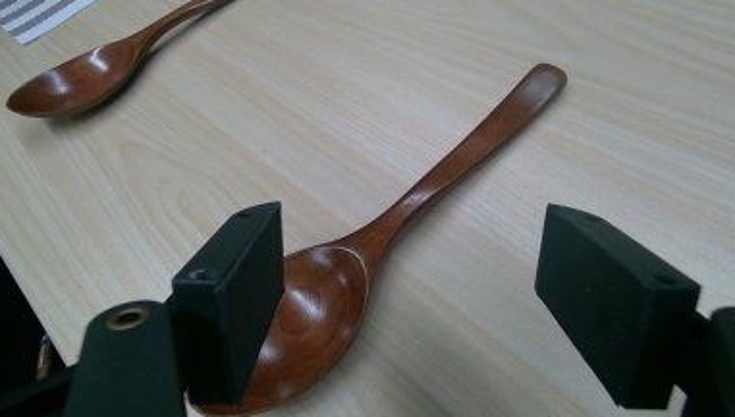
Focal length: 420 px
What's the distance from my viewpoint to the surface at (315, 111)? 19.5 centimetres
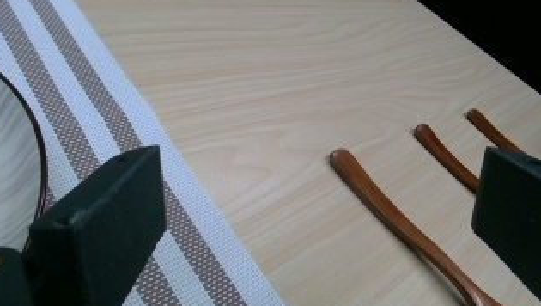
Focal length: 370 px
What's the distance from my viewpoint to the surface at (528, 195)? 7.8 centimetres
